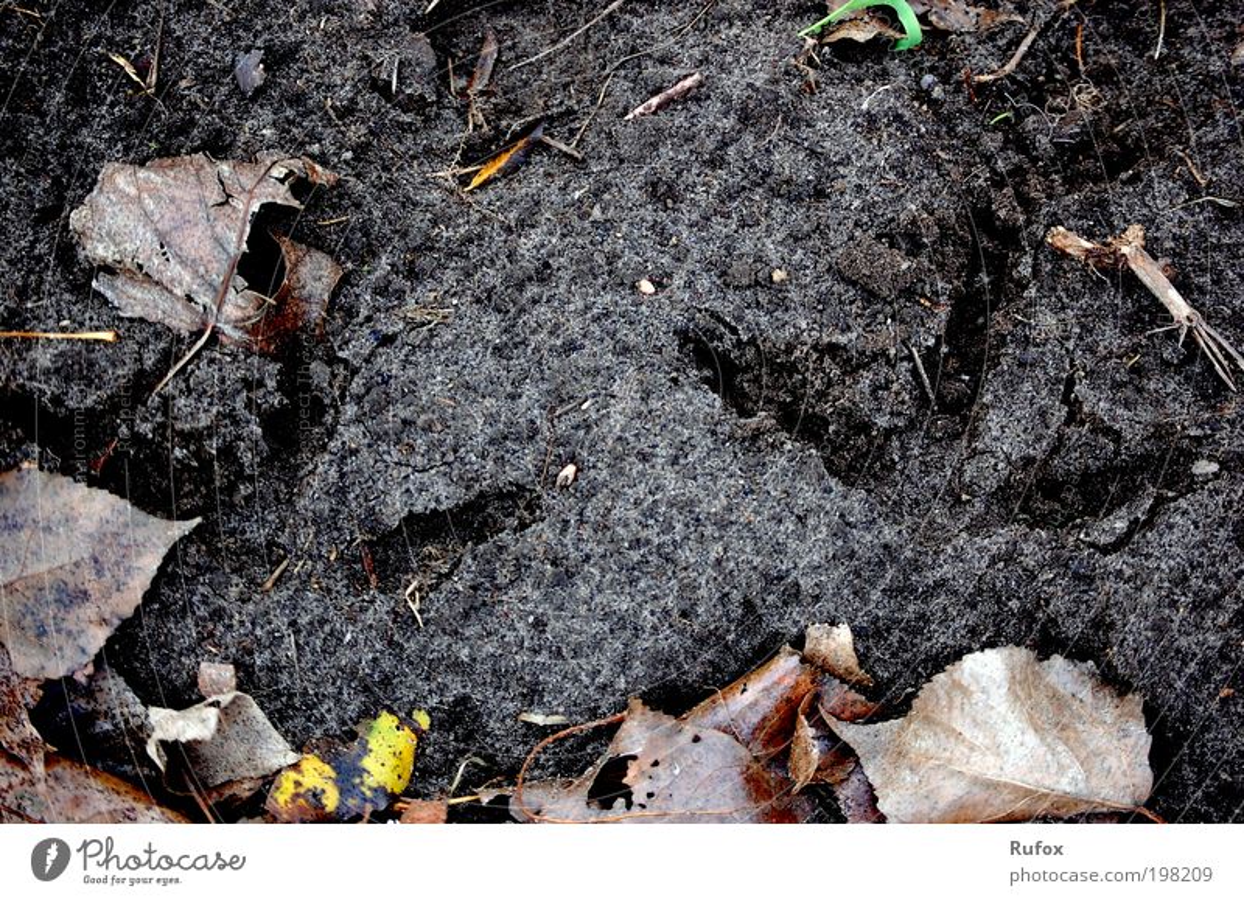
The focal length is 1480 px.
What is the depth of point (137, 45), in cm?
31.7
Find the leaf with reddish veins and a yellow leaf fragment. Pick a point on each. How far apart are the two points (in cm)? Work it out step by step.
Leaf with reddish veins: at (666, 781), depth ~ 29.4 cm
Yellow leaf fragment: at (350, 774), depth ~ 29.6 cm
Offset across the image ~ 6.3 cm
Depth offset = 29.6 - 29.4 = 0.2 cm
Distance = sqrt(offset across the image**2 + depth offset**2) = sqrt(6.3**2 + 0.2**2) = 6.3 cm
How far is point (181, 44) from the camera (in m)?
0.32
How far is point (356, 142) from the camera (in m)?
0.31
